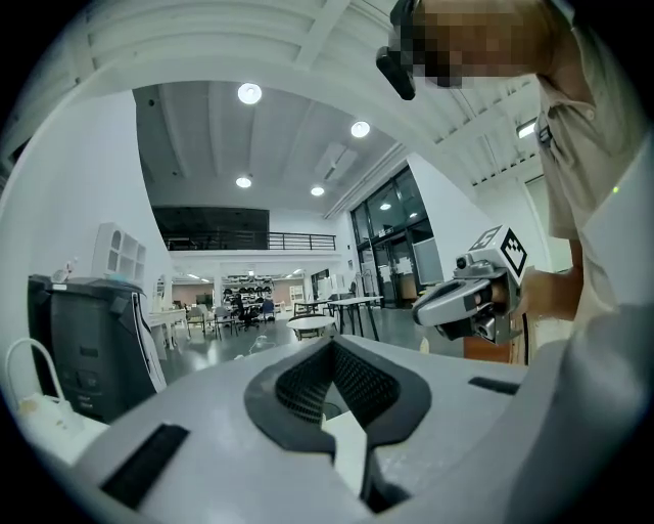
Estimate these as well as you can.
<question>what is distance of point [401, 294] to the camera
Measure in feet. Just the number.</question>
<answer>16.4</answer>
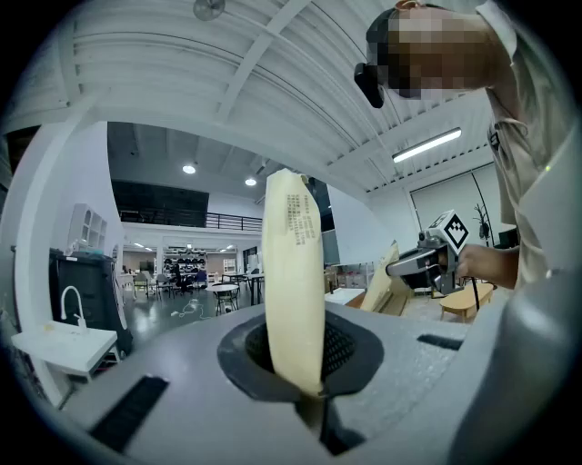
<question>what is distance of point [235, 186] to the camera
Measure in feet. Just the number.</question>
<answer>24.1</answer>
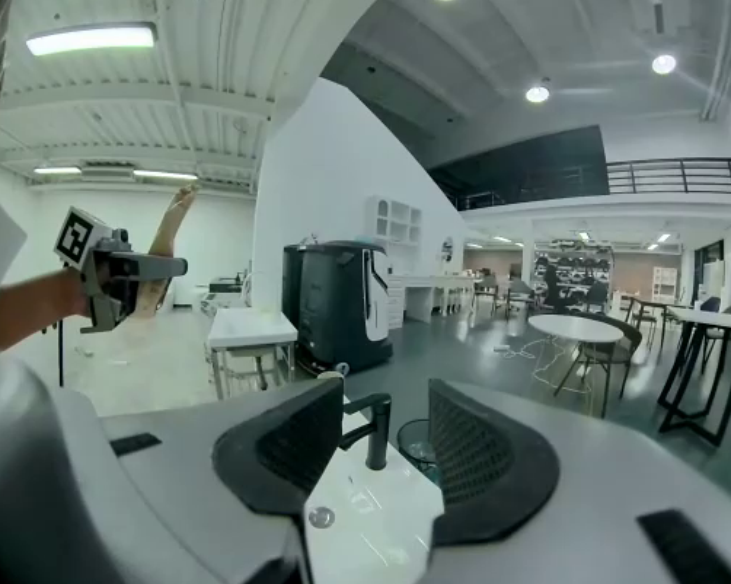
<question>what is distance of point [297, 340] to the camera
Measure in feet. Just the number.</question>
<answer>6.4</answer>
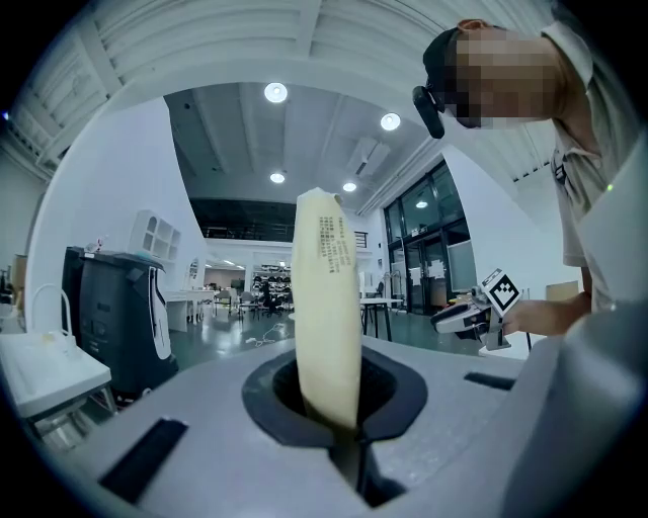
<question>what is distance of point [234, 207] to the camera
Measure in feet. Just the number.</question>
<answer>22.5</answer>
